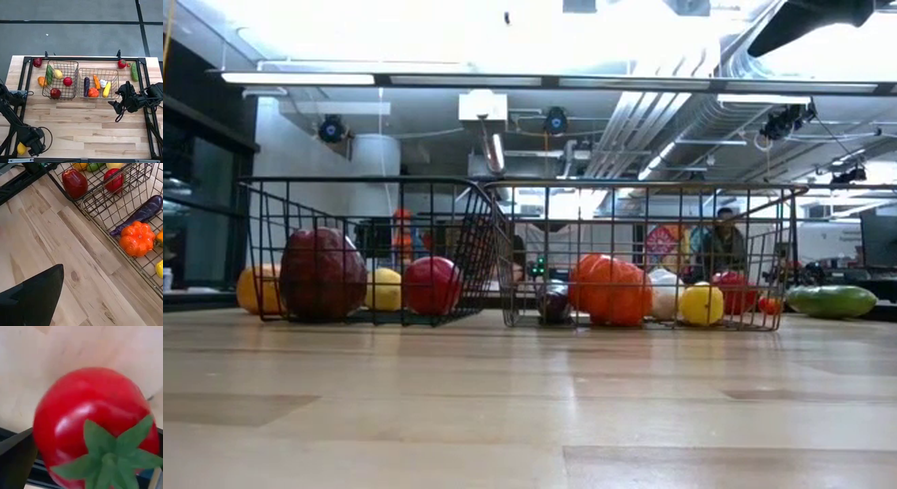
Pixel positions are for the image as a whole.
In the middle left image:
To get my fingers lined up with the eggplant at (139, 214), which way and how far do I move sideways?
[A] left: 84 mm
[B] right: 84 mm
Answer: [B] right: 84 mm
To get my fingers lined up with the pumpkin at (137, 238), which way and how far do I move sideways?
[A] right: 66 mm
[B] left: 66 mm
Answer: [A] right: 66 mm
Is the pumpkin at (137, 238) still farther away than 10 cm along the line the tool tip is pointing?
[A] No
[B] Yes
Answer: [B] Yes
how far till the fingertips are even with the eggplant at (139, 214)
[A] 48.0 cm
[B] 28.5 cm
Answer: [B] 28.5 cm
